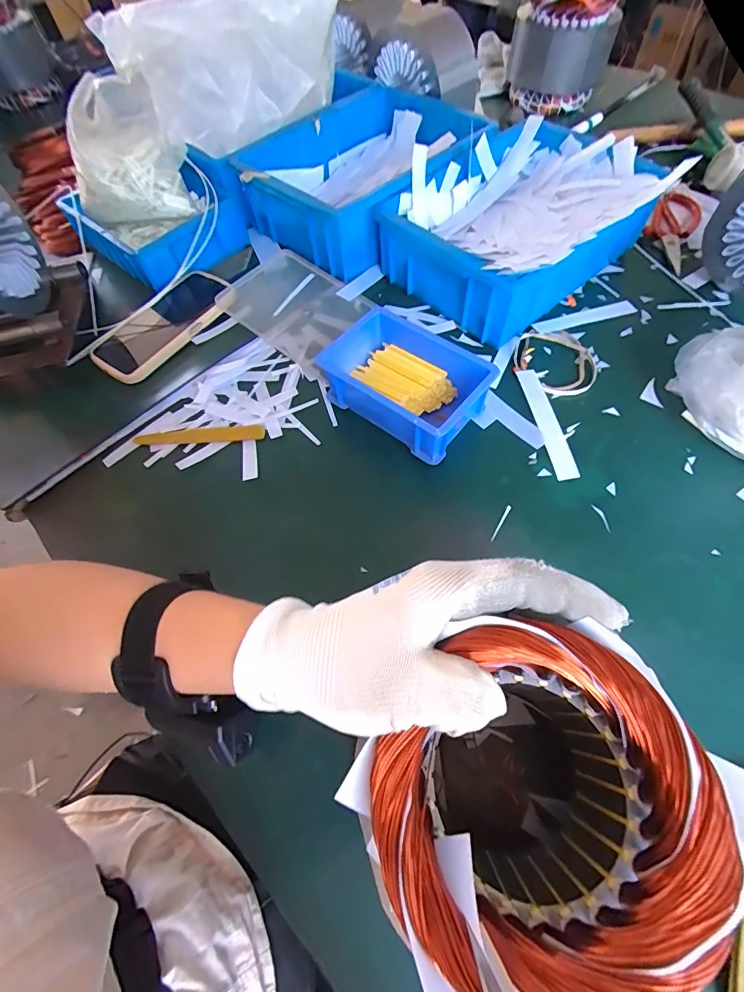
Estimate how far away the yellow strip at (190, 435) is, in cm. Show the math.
Edge pixels: (131, 440), (265, 432)
Actual size ≈ 13.4 cm
Size in pixels = √((265 − 131)² + (440 − 432)²) = 134 px
Focal length ≈ 430 px
Depth = focal length × actual size ÷ size in pixels = 430 × 13.4 ÷ 134 = 43.0 cm
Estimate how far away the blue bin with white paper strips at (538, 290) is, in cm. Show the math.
Edge pixels: (383, 274), (568, 131)
Actual size ≈ 26.3 cm
Size in pixels = √((568 − 383)² + (274 − 131)²) = 234 px
Depth = focal length × actual size ÷ size in pixels = 430 × 26.3 ÷ 234 = 48.3 cm
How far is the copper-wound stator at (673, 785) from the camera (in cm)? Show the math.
Edge pixels: (370, 811), (732, 813)
Actual size ≈ 18.4 cm
Size in pixels = √((732 − 370)² + (813 − 811)²) = 362 px
Depth = focal length × actual size ÷ size in pixels = 430 × 18.4 ÷ 362 = 21.9 cm
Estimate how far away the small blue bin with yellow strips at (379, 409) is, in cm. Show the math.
Edge pixels: (334, 340), (466, 425)
Actual size ≈ 15.0 cm
Size in pixels = √((466 − 334)² + (425 − 340)²) = 157 px
Depth = focal length × actual size ÷ size in pixels = 430 × 15.0 ÷ 157 = 41.1 cm
